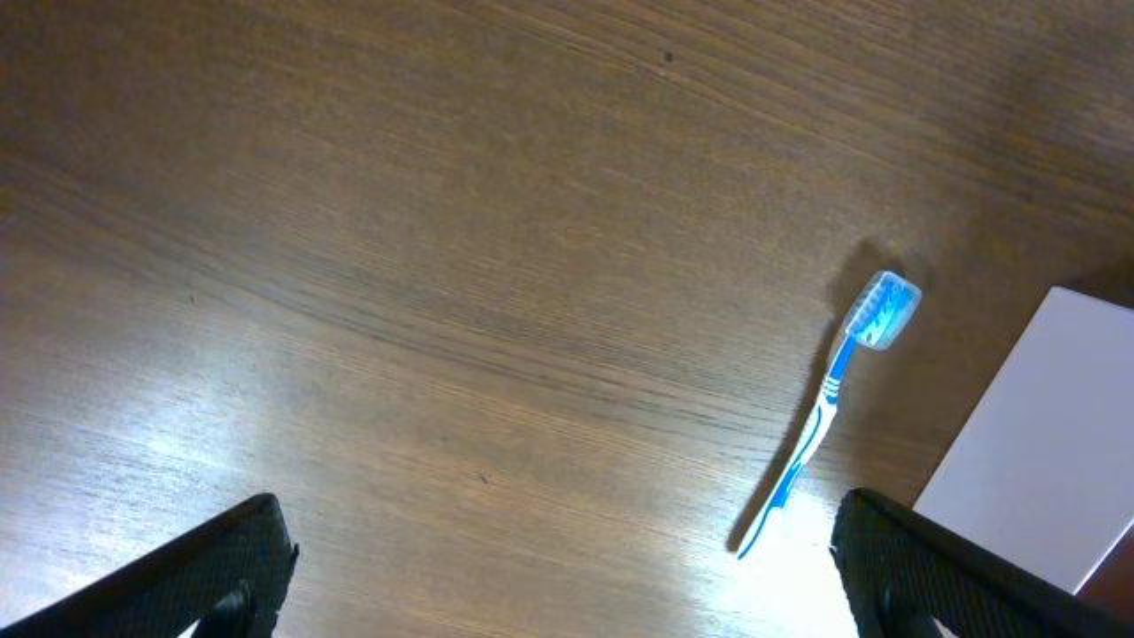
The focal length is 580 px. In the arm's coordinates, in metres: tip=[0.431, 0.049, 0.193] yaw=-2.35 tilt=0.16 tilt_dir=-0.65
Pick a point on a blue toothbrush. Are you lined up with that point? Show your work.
Blue toothbrush: at (883, 307)
Going straight down, the gripper lands at: (576, 268)
Error right in the image ~ 0.149 m
Error up in the image ~ -0.014 m
Image right, in the arm's axes = (cos(yaw), sin(yaw)) = (cos(-2.35), sin(-2.35)) = (-0.703, -0.711)
Image up, in the arm's axes = (-sin(yaw), cos(yaw)) = (0.711, -0.703)
Move = error right * image right + error up * image up = 0.149 * (-0.703, -0.711) + (-0.014) * (0.711, -0.703) = (-0.115, -0.096) m
Target = tip + move = (0.431, 0.049) + (-0.115, -0.096) = (0.316, -0.047) m
Length of the move = sqrt((-0.115)**2 + (-0.096)**2) = 0.150 m
Lined up (within 0.02 m)? 0.150 >= 0.02, so no
